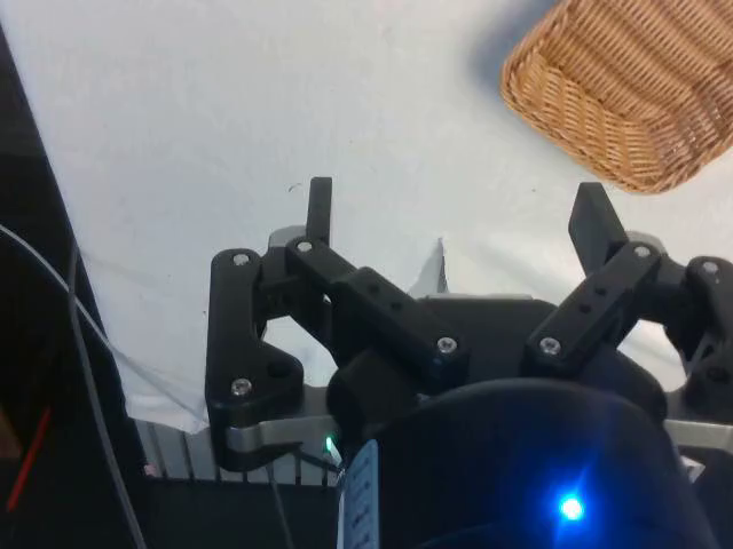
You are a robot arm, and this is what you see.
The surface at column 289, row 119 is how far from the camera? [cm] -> The camera is 60.9 cm from the surface at column 289, row 119.
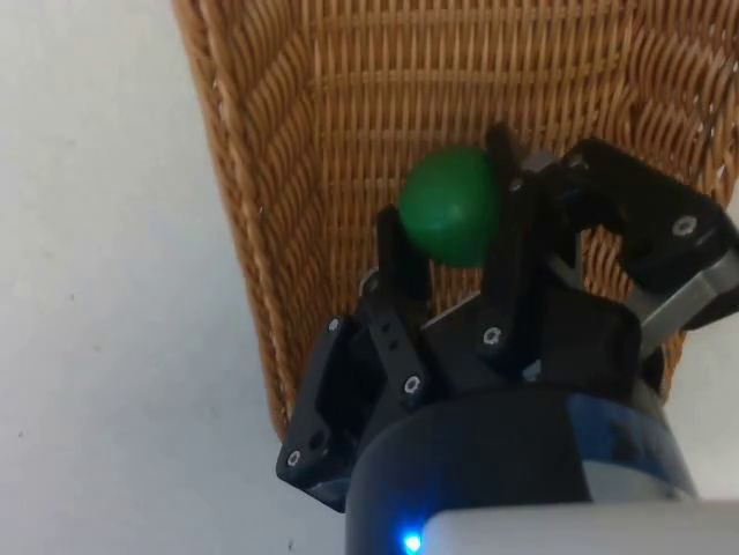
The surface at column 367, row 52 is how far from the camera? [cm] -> The camera is 28.2 cm from the surface at column 367, row 52.
